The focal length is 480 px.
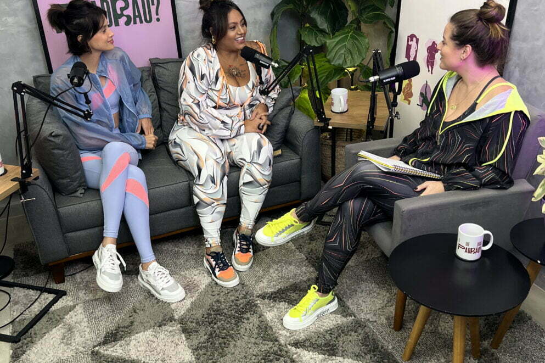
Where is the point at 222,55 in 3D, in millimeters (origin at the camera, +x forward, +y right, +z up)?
(2533, -266, 670)

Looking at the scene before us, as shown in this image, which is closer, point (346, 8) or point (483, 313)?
point (483, 313)

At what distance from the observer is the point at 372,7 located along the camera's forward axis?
112 inches

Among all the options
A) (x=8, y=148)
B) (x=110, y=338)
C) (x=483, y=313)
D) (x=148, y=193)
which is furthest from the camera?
(x=8, y=148)

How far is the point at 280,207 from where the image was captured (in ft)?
9.30

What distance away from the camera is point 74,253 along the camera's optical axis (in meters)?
2.26

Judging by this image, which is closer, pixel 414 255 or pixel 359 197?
pixel 414 255

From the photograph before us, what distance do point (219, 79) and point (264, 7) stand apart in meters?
0.90

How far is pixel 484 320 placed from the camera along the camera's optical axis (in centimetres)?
194

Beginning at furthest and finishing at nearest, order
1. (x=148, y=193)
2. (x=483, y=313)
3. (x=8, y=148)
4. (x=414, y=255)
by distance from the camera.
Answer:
(x=8, y=148) > (x=148, y=193) > (x=414, y=255) > (x=483, y=313)

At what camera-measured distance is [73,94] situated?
7.47ft

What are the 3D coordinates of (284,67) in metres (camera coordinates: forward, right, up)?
(3.06, 0.07, 0.74)

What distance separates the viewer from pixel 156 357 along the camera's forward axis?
1.84 metres

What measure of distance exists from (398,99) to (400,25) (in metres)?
0.43

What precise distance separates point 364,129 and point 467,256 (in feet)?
4.74

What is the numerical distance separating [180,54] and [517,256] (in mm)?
2181

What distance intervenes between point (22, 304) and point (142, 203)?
70 centimetres

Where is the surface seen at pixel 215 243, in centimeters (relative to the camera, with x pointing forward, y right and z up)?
(235, -28, -30)

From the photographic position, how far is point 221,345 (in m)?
1.88

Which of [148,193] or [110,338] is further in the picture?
[148,193]

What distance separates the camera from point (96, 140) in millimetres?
2311

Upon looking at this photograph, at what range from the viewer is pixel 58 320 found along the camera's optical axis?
2043mm

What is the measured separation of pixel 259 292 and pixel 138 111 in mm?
1186
